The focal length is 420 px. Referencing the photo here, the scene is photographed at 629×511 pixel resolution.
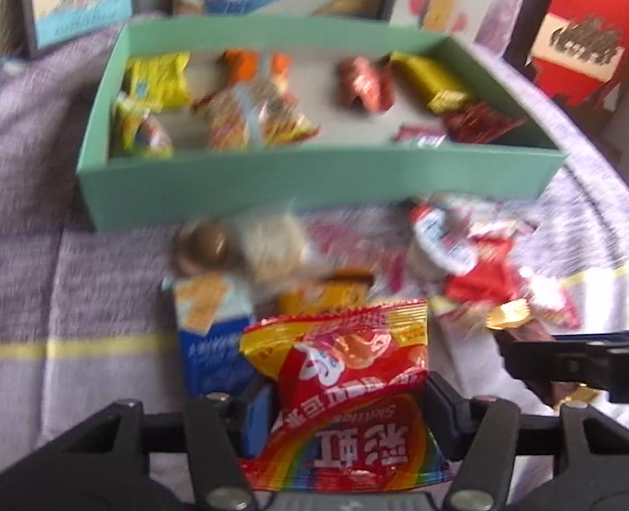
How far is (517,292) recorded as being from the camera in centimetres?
26.2

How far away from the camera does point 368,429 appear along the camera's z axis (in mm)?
129

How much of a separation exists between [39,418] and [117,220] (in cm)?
13.3

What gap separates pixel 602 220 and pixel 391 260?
26.4cm

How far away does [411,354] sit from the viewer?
0.137 meters

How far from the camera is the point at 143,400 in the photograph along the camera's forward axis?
0.193 meters

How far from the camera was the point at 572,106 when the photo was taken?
1006 millimetres

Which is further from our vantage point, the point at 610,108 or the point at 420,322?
the point at 610,108

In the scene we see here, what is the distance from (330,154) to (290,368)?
6.26 inches

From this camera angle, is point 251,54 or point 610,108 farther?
point 610,108

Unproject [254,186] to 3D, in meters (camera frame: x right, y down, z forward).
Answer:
(-0.038, -0.044, 0.262)

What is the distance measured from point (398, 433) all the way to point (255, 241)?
0.146 m

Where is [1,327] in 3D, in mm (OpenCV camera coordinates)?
(-194, 40, 199)

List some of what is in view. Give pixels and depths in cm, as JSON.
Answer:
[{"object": "green box", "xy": [311, 184], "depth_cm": 27.3}, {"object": "red packet", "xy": [484, 278], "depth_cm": 26.0}, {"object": "purple striped cloth", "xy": [10, 267], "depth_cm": 22.4}, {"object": "blue cracker pack", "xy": [211, 356], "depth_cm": 20.2}, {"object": "chocolate ball", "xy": [203, 251], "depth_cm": 24.3}]

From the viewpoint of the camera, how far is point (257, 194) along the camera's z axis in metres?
0.267

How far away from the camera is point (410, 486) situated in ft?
0.406

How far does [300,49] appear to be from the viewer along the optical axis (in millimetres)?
423
